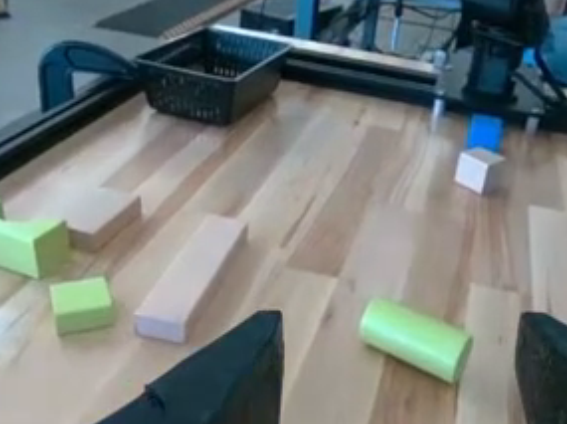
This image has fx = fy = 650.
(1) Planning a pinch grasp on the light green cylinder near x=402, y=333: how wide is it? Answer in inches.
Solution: That'd be about 1.1 inches.
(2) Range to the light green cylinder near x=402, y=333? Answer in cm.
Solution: Approximately 37.0 centimeters.
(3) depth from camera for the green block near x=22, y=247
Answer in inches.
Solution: The depth is 15.4 inches.
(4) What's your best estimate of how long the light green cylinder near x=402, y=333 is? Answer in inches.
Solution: Around 2.5 inches long.
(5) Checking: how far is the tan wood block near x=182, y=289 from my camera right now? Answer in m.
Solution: 0.393 meters or so.
